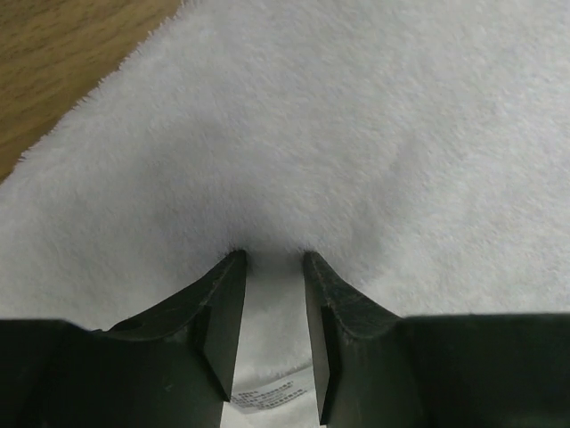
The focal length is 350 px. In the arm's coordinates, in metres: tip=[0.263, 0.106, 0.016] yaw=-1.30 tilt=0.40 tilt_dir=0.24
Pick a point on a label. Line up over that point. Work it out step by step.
Label: pixel (267, 392)
Spot straight below the gripper: (273, 256)
Offset right in the picture ≈ -0.005 m
Offset up in the picture ≈ -0.078 m
Picture right, in the arm's axes = (cos(yaw), sin(yaw)) = (cos(-1.30), sin(-1.30)) = (0.267, -0.964)
Picture up, in the arm's axes = (-sin(yaw), cos(yaw)) = (0.964, 0.267)
Move = offset right · picture right + offset up · picture up = -0.005 · (0.267, -0.964) + (-0.078) · (0.964, 0.267) = (-0.077, -0.016) m
New position = tip + move = (0.263, 0.106) + (-0.077, -0.016) = (0.186, 0.090) m
Length of the move = √((-0.077)² + (-0.016)²) = 0.079 m
Lined up to begin with (within 0.02 m)? 0.079 ≥ 0.02, so no
